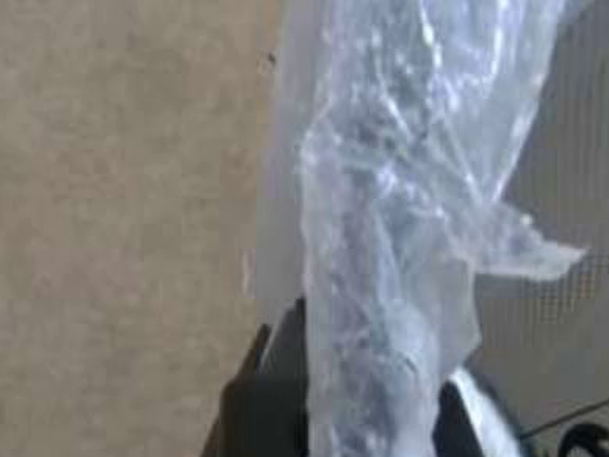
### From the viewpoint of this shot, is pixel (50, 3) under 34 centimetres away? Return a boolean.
False

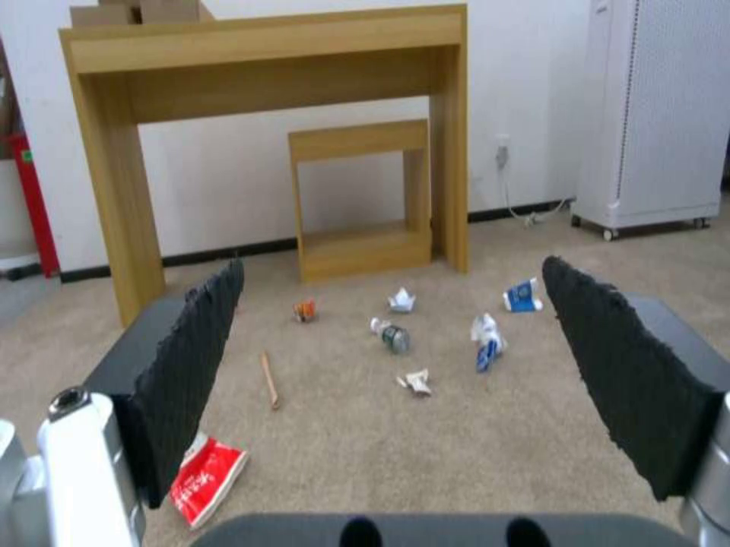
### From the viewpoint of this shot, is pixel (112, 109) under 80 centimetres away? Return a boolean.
False

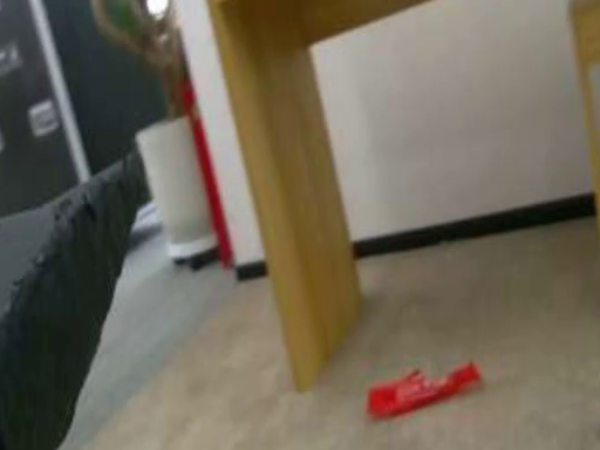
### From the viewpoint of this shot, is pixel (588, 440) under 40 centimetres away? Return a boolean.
False

